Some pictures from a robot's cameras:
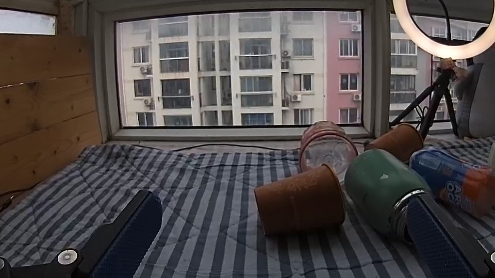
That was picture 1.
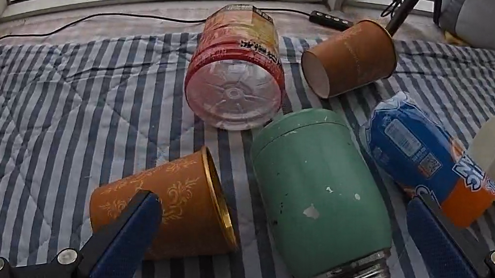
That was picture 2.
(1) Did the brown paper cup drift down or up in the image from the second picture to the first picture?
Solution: down
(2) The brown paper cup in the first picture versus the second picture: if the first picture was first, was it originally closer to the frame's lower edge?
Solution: yes
